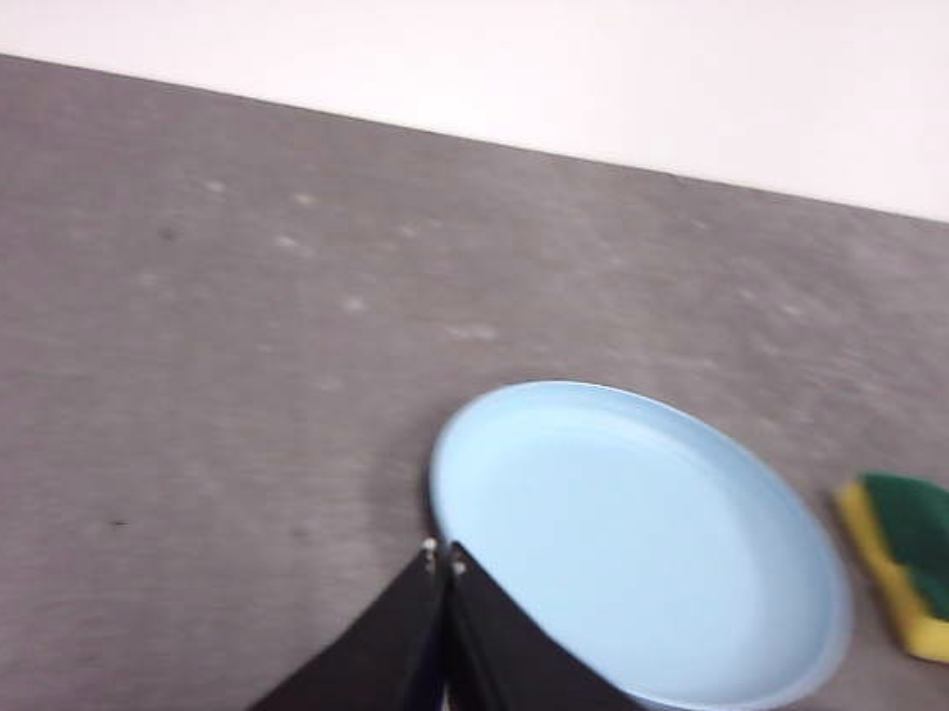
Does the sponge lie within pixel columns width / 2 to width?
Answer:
yes
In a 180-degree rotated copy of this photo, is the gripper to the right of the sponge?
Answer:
yes
